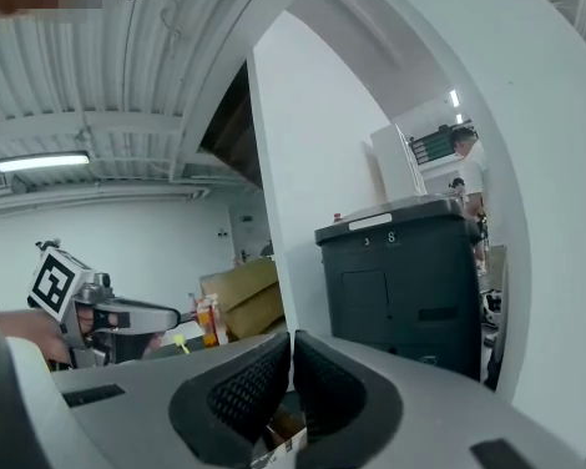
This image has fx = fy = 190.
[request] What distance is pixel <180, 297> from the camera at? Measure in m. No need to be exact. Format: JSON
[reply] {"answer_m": 2.9}
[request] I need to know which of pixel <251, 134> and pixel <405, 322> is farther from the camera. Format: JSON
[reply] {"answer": "pixel <251, 134>"}
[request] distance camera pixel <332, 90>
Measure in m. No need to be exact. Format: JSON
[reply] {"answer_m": 1.7}
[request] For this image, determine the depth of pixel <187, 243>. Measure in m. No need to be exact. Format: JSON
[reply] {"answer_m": 3.2}
